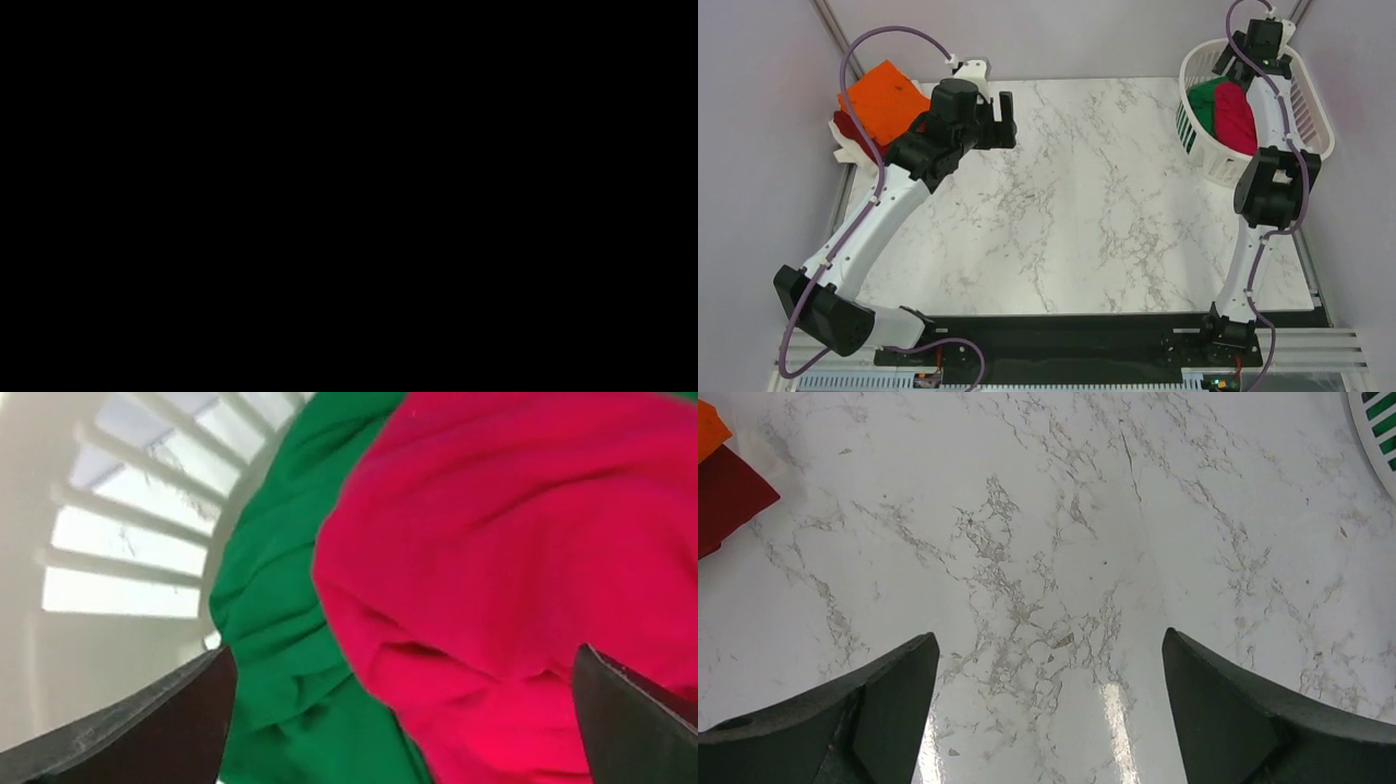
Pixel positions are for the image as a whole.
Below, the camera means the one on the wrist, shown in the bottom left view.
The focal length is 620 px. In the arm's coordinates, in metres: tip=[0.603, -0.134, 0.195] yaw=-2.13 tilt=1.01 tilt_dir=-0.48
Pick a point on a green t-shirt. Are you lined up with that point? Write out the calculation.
Green t-shirt: pixel (294, 673)
Where the gripper would land if it went straight down: (432, 664)
Offset right in the image: about -0.058 m
Offset up in the image: about -0.004 m
Image right, in the arm's axes = (cos(yaw), sin(yaw)) = (cos(-2.13), sin(-2.13)) = (-0.531, -0.848)
Image up, in the arm's axes = (-sin(yaw), cos(yaw)) = (0.848, -0.531)
Move = offset right * image right + offset up * image up = -0.058 * (-0.531, -0.848) + (-0.004) * (0.848, -0.531) = (0.027, 0.051) m
Target = tip + move = (0.603, -0.134) + (0.027, 0.051) = (0.630, -0.083) m
Distance to move = sqrt(0.027^2 + 0.051^2) = 0.058 m
Lined up (within 0.02 m)? 0.058 >= 0.02, so no
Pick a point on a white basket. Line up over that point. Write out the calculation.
White basket: pixel (5, 513)
Where the gripper would land if it went straight down: (432, 664)
Offset right in the image: about -0.124 m
Offset up in the image: about 0.045 m
Image right, in the arm's axes = (cos(yaw), sin(yaw)) = (cos(-2.13), sin(-2.13)) = (-0.531, -0.848)
Image up, in the arm's axes = (-sin(yaw), cos(yaw)) = (0.848, -0.531)
Move = offset right * image right + offset up * image up = -0.124 * (-0.531, -0.848) + 0.045 * (0.848, -0.531) = (0.104, 0.081) m
Target = tip + move = (0.603, -0.134) + (0.104, 0.081) = (0.707, -0.053) m
Distance to move = sqrt(0.104^2 + 0.081^2) = 0.132 m
Lined up before the move (within 0.02 m)? 0.132 >= 0.02, so no
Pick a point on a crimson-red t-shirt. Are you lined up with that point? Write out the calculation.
Crimson-red t-shirt: pixel (584, 624)
Where the gripper would land if it went straight down: (432, 664)
Offset right in the image: about 0.056 m
Offset up in the image: about 0.013 m
Image right, in the arm's axes = (cos(yaw), sin(yaw)) = (cos(-2.13), sin(-2.13)) = (-0.531, -0.848)
Image up, in the arm's axes = (-sin(yaw), cos(yaw)) = (0.848, -0.531)
Move = offset right * image right + offset up * image up = 0.056 * (-0.531, -0.848) + 0.013 * (0.848, -0.531) = (-0.019, -0.054) m
Target = tip + move = (0.603, -0.134) + (-0.019, -0.054) = (0.584, -0.188) m
Distance to move = sqrt((-0.019)^2 + (-0.054)^2) = 0.057 m
Lined up (within 0.02 m)? 0.057 >= 0.02, so no
